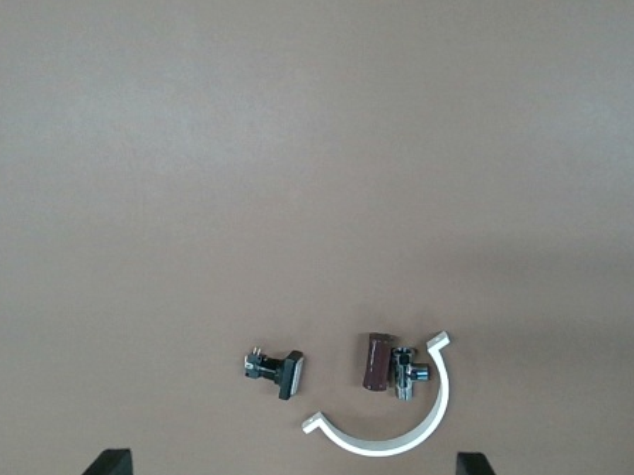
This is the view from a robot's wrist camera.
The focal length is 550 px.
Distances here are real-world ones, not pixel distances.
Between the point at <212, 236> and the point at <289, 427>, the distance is 245 millimeters.
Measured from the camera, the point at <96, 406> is 658 millimeters away.
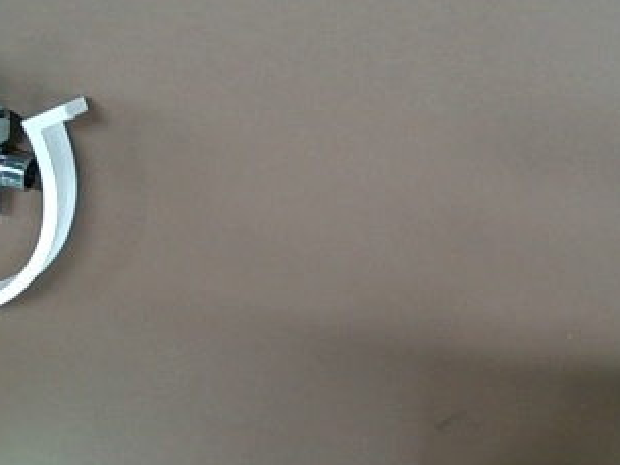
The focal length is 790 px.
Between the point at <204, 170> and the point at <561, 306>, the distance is 205 millimeters.
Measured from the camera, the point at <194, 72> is 404 millimeters away.
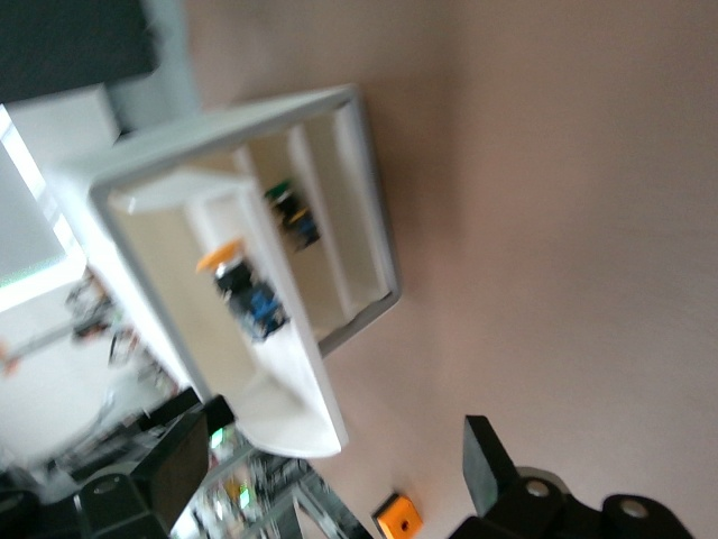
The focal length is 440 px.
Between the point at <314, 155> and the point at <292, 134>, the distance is 50 millimeters.
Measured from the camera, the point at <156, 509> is 115 millimeters away.
